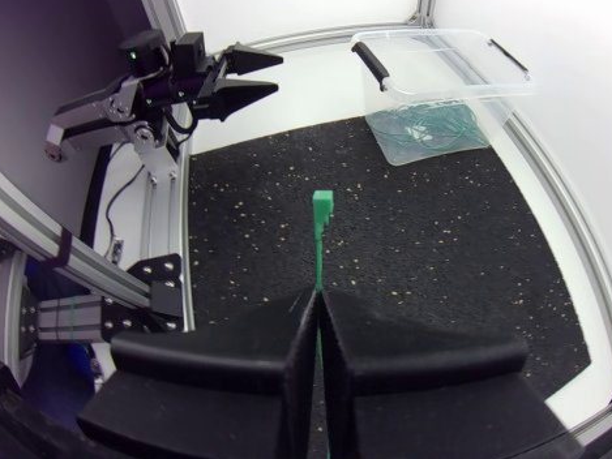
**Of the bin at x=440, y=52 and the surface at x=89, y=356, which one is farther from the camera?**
bin at x=440, y=52

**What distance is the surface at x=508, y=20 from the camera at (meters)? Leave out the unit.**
0.406

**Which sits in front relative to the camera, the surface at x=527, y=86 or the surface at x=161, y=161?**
surface at x=527, y=86

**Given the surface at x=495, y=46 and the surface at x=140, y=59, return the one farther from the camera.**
surface at x=495, y=46

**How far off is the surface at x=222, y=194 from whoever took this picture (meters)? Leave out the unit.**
0.493

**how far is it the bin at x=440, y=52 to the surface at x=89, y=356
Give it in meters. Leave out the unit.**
0.844

